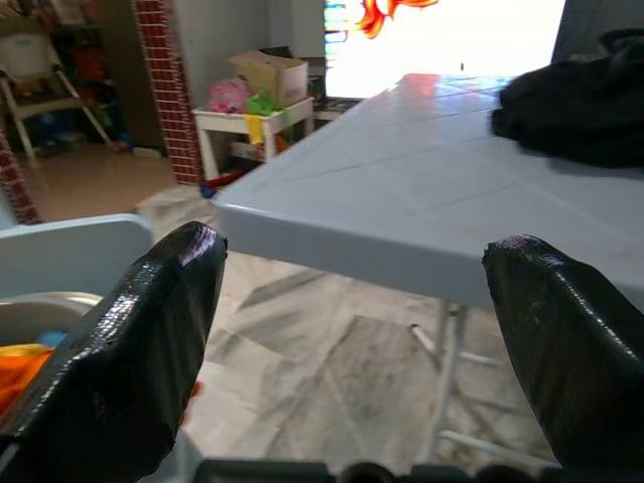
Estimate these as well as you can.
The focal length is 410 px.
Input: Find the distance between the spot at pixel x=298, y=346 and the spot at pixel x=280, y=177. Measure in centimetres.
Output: 94.0 centimetres
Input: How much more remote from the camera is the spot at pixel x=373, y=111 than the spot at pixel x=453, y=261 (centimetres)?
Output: 31.2 centimetres
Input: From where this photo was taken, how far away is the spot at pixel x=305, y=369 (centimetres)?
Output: 115.1 centimetres
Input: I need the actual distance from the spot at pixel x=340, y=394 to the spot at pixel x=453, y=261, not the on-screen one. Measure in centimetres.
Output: 89.4 centimetres
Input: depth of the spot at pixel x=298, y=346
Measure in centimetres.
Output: 122.9 centimetres
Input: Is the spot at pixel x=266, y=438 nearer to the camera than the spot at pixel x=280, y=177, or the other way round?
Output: The spot at pixel x=280, y=177
